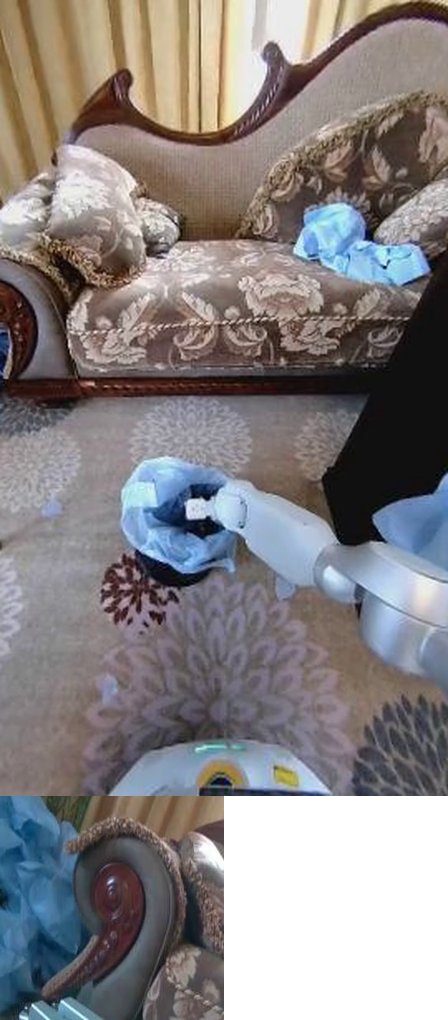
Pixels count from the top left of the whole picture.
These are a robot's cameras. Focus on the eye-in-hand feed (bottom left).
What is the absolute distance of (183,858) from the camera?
99.1 centimetres

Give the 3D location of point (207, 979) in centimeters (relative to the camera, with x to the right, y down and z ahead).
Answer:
(24.0, 13.5, 72.3)

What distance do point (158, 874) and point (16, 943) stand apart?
0.53 metres

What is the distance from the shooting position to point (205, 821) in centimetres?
200.4

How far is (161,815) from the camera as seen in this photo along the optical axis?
209.3 centimetres

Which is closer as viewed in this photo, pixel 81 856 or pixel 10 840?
pixel 81 856

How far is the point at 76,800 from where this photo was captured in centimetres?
196.8

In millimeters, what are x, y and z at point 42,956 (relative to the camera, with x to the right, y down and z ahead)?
(-258, 136, 1173)

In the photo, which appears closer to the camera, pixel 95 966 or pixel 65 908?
pixel 95 966

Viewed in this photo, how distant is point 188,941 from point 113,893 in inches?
9.92

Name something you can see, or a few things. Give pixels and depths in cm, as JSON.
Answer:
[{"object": "sofa", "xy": [153, 944], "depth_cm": 78.6}]

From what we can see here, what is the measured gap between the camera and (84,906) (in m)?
0.83

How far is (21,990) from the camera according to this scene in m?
1.03

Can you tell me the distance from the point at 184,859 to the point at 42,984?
63.6 cm

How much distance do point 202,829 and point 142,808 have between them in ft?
2.08

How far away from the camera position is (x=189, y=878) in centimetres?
84.1

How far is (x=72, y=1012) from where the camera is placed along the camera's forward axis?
154mm

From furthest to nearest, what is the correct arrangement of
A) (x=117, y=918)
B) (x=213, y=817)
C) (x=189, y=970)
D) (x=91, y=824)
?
(x=91, y=824) > (x=213, y=817) > (x=117, y=918) > (x=189, y=970)
